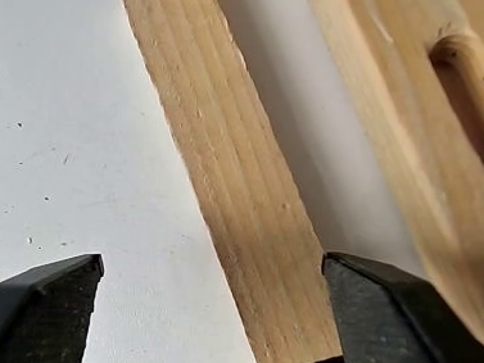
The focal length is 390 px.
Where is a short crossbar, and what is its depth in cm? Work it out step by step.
Pixel: (227, 189)
Endpoints: (206, 220), (296, 187)
Span in the image = sqrt((296 - 206)^2 + (220 - 187)^2) = 96 px
Physical span: about 2.8 cm
Distance from the camera = focal length * physical span / span in the image = 390 * 2.8 / 96 = 11.4 cm
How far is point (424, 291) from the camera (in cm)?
6.9
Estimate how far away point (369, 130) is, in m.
0.121
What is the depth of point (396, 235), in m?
0.119
